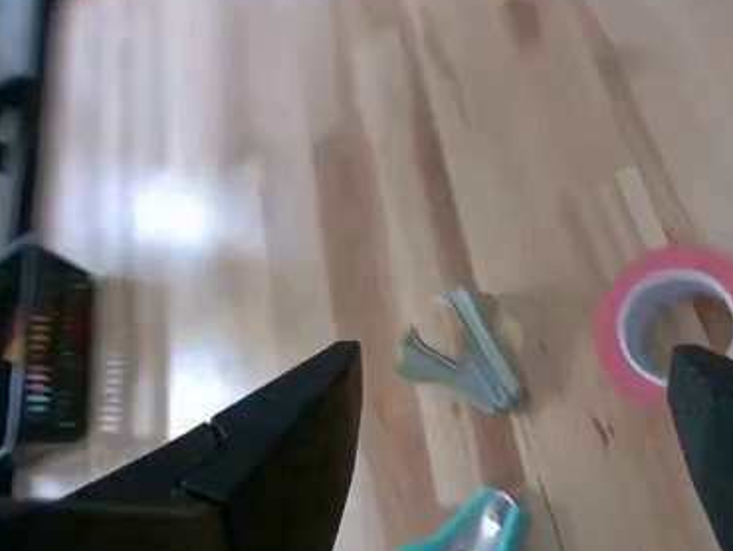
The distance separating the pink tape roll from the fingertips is 14.1cm.
